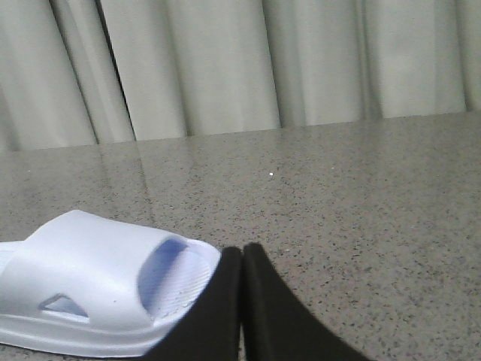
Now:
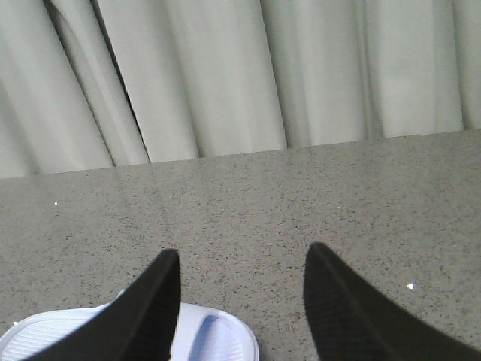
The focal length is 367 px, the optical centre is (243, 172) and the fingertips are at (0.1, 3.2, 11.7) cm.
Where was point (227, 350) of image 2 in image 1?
[193, 275]
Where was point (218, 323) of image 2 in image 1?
[186, 252]
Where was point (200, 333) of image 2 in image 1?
[159, 254]
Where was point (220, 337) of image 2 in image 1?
[187, 264]
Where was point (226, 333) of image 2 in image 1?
[195, 260]
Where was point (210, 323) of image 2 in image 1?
[177, 253]
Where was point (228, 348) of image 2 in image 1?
[195, 273]
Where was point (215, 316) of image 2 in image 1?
[182, 244]
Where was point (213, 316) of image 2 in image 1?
[180, 244]
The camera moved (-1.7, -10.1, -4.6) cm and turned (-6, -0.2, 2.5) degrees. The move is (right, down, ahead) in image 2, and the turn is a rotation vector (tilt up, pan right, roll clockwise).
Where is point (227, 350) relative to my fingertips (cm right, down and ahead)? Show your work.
In image 1: (193, 275)
Lens distortion: small
Without the rotation = (193, 275) rotated by (6, 0.2, -2.5) degrees = (199, 237)
Shift in y = 237 - 350 = -113 px
Pixels from centre = 237 - 172 = 65 px
Depth = (focal length * move down - pixels from centre * move ahead) / shift = (367 * (-10.1) - 65 * (-4.6)) / (-113) = (-3706.7 - (-299)) / (-113) = -3407.7 / (-113) = 30.2 cm
Right of the camera = (x - centre x) * depth / focal length = (227 - 243) * 30.2 / 367 = -1.3 cm
Down from the camera = (y - centre y) * depth / focal length = (350 - 172) * 30.2 / 367 = 14.6 cm
Offset = (right, down, depth) - fingertips = (-1.3, 14.6, 30.2) - (0.1, 3.2, 11.7) = (-1.4, 11.4, 18.5) cm
Between the fingers? no
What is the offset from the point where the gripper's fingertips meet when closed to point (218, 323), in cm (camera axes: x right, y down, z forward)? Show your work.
In image 1: (186, 252)
Lens distortion: small
Without the rotation = (186, 252) rotated by (6, 0.2, -2.5) degrees = (191, 215)
Shift in y = 215 - 323 = -108 px
Pixels from centre = 215 - 172 = 43 px
Depth = (focal length * move down - pixels from centre * move ahead) / shift = (367 * (-10.1) - 43 * (-4.6)) / (-108) = (-3706.7 - (-197.8)) / (-108) = -3508.9 / (-108) = 32.5 cm
Right of the camera ≈ -2.2 cm
Down from the camera ≈ 13.2 cm
Offset = (right, down, depth) - fingertips = (-2.2, 13.2, 32.5) - (0.1, 3.2, 11.7) = (-2.3, 10.0, 20.8) cm
Between the fingers? no
